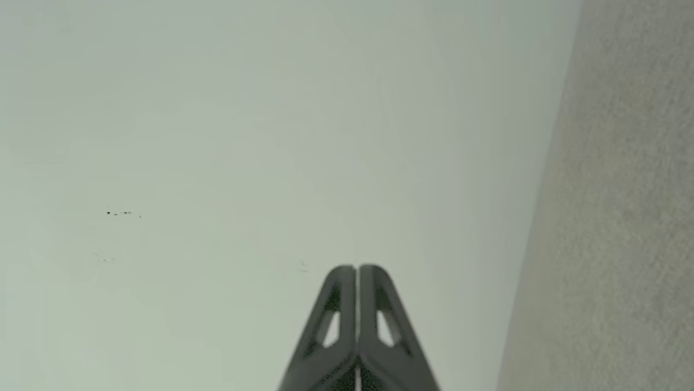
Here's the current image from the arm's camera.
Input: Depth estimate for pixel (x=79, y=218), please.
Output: approximately 693 mm
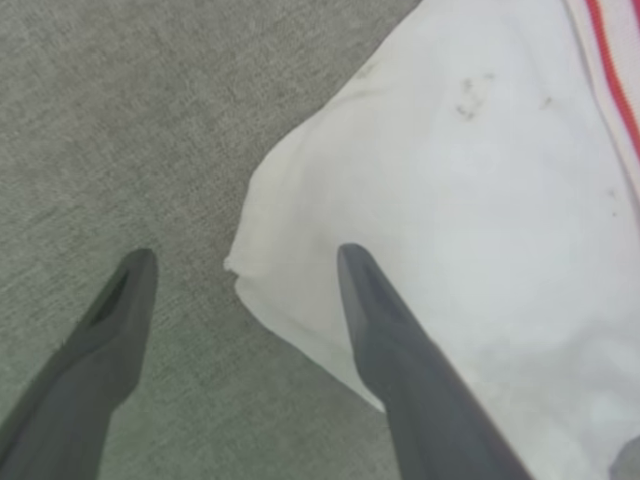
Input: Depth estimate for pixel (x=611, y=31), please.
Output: approximately 130 mm
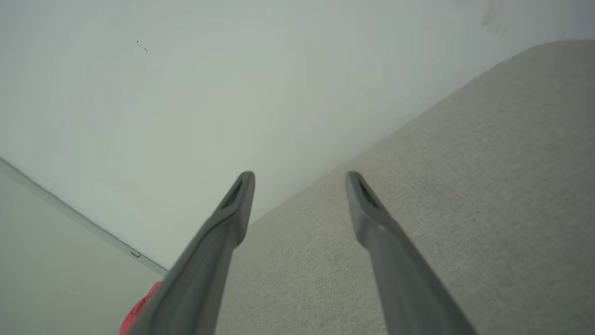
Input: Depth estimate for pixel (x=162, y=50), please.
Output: approximately 568 mm
